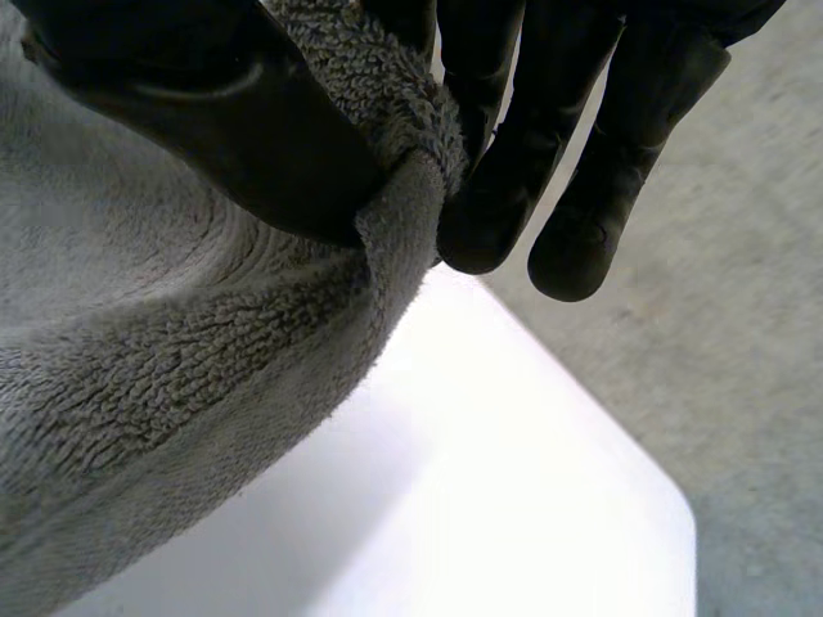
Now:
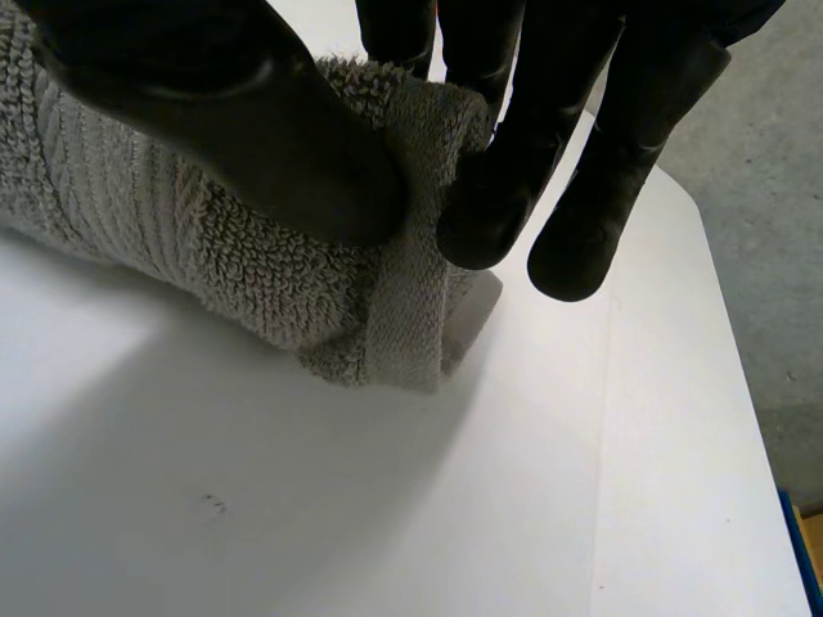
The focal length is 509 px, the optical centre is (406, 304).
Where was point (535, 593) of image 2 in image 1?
out of view
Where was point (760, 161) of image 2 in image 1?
[763, 492]
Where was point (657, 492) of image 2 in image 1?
out of view
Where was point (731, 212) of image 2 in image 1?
[732, 531]
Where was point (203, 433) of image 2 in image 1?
out of view
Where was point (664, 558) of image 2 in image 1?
out of view
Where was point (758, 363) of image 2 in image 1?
out of view
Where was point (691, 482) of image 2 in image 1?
out of view
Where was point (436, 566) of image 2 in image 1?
out of view
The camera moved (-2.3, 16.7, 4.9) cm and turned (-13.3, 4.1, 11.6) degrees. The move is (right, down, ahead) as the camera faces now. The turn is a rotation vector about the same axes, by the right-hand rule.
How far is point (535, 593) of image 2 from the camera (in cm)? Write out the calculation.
In image 1: out of view, so can't triangulate
Depth: about 17.1 cm
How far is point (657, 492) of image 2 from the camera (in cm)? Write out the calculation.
In image 1: out of view, so can't triangulate
Depth: about 23.6 cm
